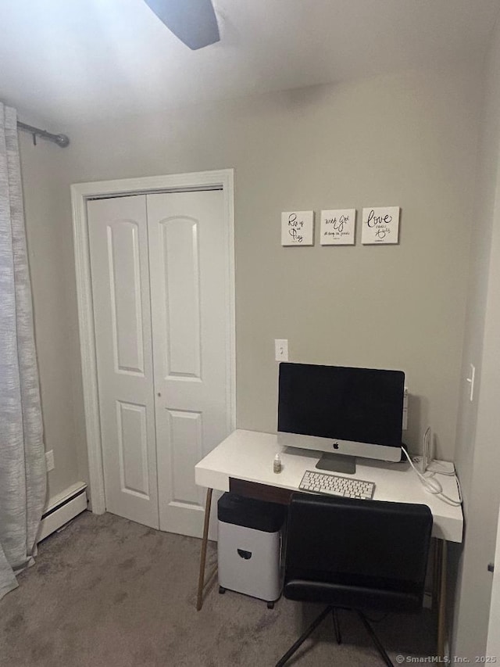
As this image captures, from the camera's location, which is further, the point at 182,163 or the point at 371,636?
the point at 182,163

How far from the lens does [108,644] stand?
5.87 ft

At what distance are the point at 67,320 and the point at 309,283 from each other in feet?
5.24

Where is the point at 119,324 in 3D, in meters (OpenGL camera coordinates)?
(-0.81, 0.06, -2.53)

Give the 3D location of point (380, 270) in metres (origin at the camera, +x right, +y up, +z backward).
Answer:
(0.61, 0.30, -1.90)

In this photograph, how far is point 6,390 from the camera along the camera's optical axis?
212cm

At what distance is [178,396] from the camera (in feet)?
7.94

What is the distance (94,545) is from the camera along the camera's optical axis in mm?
2432

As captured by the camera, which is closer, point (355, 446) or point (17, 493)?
point (355, 446)

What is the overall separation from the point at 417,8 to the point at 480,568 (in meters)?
1.92

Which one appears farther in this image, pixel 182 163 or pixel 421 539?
pixel 182 163

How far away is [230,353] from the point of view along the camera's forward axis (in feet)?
7.40

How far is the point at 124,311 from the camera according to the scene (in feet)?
8.18

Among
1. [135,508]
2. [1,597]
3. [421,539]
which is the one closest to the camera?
[421,539]

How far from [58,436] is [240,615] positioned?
151 cm

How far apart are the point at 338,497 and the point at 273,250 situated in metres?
1.21

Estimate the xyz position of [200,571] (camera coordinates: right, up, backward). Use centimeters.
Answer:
(-24, -116, -199)

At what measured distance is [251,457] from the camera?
199 centimetres

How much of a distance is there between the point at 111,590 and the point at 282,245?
1.97 metres

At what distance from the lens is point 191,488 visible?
248 centimetres

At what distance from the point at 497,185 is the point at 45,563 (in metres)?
2.78

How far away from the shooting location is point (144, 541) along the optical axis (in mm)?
2473

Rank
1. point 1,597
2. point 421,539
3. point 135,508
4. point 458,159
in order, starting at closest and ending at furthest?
1. point 421,539
2. point 458,159
3. point 1,597
4. point 135,508
